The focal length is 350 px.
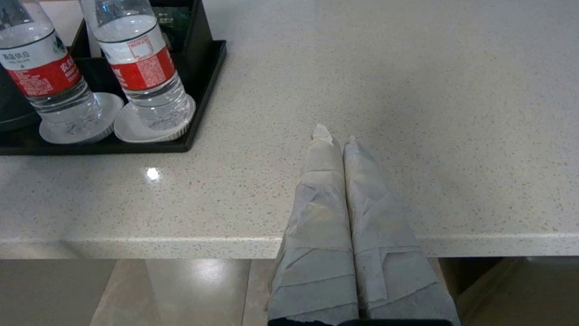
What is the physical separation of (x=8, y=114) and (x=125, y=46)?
213mm

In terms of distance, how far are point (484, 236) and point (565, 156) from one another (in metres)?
0.146

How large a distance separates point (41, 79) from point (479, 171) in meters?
0.480

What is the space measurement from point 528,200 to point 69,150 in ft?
1.630

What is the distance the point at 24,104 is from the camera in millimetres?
460

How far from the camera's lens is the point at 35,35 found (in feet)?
1.236

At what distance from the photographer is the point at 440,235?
0.301 m

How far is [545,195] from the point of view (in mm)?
316

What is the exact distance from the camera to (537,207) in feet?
1.013

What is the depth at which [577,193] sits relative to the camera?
0.315m

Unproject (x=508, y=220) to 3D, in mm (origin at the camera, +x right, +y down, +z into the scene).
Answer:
(203, 53, 304)

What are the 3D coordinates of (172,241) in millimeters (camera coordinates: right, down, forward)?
(-110, 75, 333)

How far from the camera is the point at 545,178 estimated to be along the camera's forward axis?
329mm

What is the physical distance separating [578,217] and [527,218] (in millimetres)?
46

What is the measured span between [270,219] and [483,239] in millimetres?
196

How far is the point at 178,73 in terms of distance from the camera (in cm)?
46.6

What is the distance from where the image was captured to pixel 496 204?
0.315 metres

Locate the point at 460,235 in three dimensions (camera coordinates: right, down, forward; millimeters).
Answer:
(154, 65, 299)
